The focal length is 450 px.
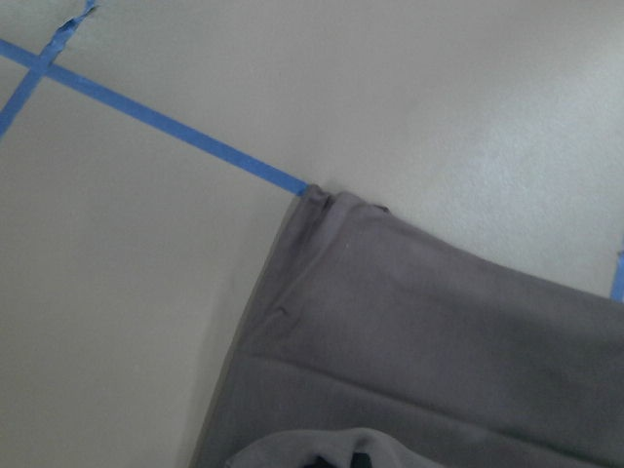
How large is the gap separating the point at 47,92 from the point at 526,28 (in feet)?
1.10

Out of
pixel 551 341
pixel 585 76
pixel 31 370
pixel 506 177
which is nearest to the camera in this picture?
pixel 31 370

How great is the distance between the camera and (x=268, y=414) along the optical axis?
262 mm

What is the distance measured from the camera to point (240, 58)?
30.2 cm

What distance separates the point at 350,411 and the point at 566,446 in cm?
13.6

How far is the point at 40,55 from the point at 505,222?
1.045 feet

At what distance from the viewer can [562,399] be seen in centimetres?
28.1

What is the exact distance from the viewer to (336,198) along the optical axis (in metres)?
0.29

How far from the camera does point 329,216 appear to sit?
285 mm

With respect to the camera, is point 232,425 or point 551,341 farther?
point 551,341

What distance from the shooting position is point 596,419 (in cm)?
28.2

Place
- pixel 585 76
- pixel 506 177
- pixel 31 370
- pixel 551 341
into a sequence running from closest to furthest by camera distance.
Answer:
pixel 31 370 → pixel 551 341 → pixel 506 177 → pixel 585 76

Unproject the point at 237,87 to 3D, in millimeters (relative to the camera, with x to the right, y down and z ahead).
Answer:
(-49, -98, 298)

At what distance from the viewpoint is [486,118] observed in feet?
1.03

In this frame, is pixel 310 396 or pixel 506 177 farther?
pixel 506 177

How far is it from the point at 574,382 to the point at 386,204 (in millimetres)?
163

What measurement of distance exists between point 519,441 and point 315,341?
13.7 centimetres

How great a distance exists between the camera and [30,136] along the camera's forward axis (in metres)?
0.28

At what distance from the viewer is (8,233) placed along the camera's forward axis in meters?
0.27

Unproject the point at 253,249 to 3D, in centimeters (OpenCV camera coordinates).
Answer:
(-3.7, 0.8, 27.9)

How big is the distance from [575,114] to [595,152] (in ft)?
0.10

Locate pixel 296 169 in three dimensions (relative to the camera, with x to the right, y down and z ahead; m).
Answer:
(-0.010, -0.043, 0.292)

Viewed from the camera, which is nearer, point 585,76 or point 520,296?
point 520,296
